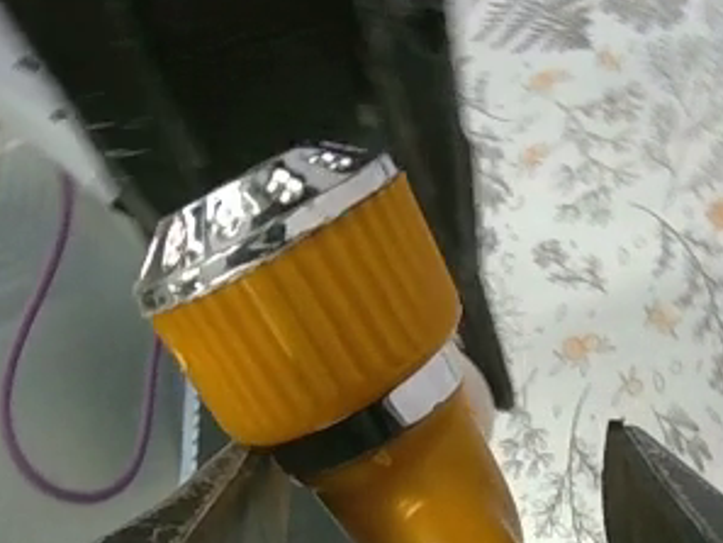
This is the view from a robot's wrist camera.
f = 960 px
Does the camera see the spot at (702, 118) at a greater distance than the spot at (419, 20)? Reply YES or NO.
YES
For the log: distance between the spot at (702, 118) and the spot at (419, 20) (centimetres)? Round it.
Roughly 39 cm.
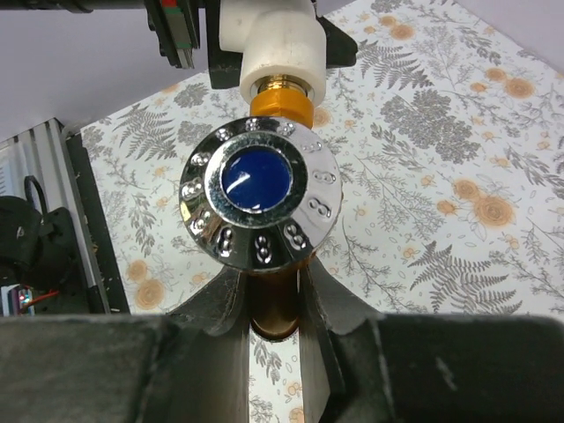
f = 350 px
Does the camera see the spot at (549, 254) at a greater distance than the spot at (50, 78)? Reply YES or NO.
NO
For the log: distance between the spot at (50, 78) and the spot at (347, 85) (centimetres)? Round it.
Roughly 50 cm.
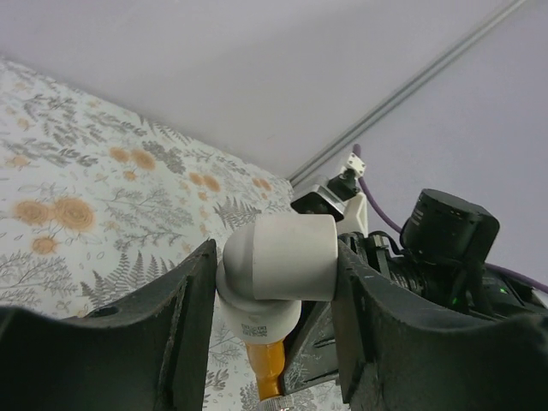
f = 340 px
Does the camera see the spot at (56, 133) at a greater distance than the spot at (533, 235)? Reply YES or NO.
NO
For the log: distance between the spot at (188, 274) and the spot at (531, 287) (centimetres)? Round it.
Roughly 36 cm.
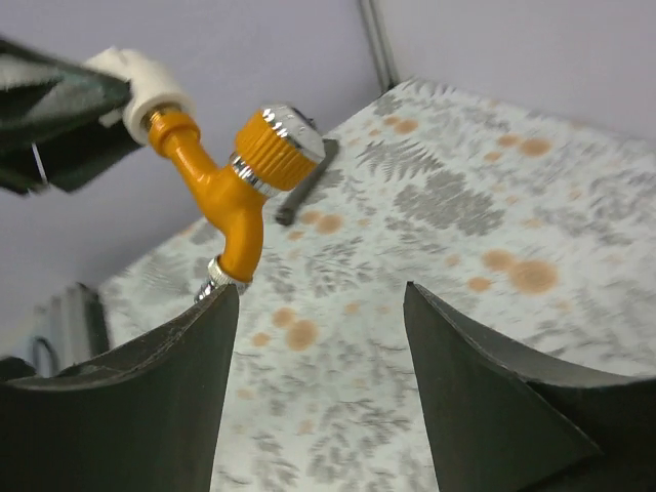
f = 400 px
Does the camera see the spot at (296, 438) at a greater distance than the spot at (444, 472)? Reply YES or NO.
YES
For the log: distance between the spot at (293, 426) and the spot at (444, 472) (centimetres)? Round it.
Roughly 33 cm.
